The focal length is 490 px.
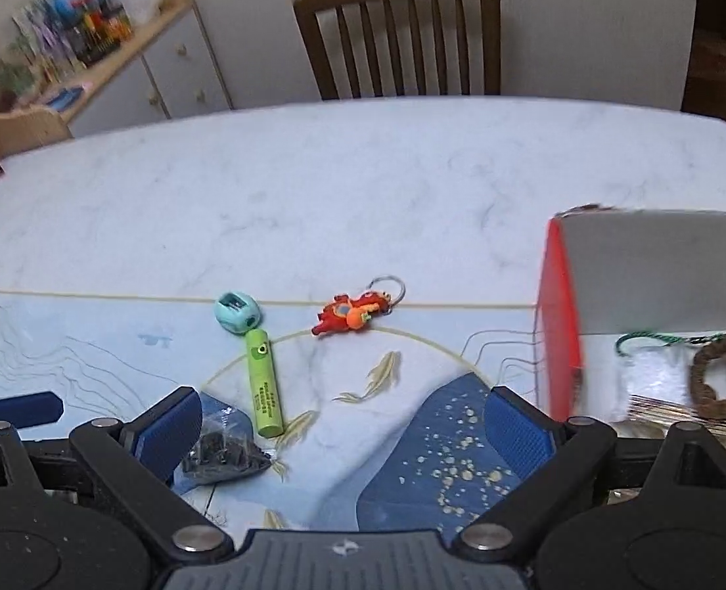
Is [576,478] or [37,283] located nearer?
[576,478]

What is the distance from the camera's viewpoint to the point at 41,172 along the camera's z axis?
640mm

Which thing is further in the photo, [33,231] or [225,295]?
[33,231]

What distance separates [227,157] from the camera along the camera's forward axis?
21.14 inches

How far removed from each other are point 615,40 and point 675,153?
0.83 meters

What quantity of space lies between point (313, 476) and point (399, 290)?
0.15 m

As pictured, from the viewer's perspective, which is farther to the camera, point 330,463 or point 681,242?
point 330,463

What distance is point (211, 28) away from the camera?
1120 millimetres

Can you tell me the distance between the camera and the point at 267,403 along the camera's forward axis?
312 mm

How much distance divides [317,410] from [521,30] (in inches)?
43.48

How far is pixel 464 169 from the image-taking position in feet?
1.48

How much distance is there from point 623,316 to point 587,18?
103.9 centimetres

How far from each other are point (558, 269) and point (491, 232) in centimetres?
17.5

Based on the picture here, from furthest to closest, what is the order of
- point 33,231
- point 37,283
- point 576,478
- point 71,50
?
point 71,50
point 33,231
point 37,283
point 576,478

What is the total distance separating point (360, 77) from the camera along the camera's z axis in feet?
3.67

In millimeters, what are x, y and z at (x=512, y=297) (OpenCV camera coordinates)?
(109, 3, 350)

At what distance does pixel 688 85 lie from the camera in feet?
5.93

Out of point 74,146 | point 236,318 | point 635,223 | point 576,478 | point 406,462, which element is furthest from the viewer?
point 74,146

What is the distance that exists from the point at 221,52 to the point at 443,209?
41.61 inches

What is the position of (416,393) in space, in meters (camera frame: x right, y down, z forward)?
(0.035, 0.064, 0.317)

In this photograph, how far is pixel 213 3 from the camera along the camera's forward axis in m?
1.06

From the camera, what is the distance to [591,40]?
3.345ft

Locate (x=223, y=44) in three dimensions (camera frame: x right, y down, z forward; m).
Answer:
(-0.372, -0.670, 1.159)
